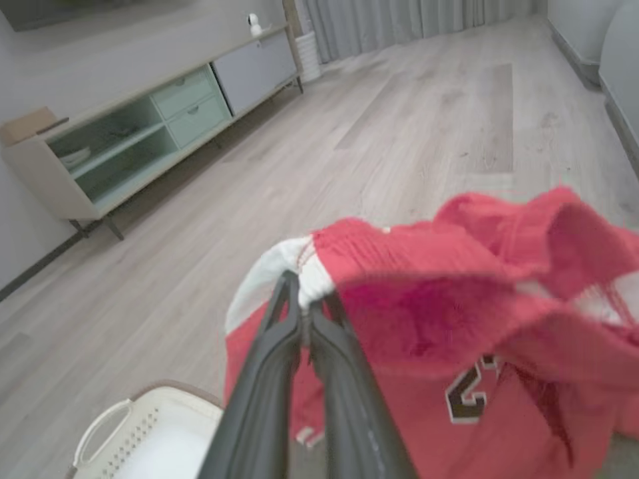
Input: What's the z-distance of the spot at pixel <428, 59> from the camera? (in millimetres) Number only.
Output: 2384
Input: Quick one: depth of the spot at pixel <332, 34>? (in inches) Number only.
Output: 132
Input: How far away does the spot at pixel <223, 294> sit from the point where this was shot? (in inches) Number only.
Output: 36
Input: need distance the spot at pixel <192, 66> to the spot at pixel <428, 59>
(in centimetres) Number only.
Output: 165
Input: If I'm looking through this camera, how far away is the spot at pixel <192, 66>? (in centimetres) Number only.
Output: 168
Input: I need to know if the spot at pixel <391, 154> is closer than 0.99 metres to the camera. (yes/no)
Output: No.
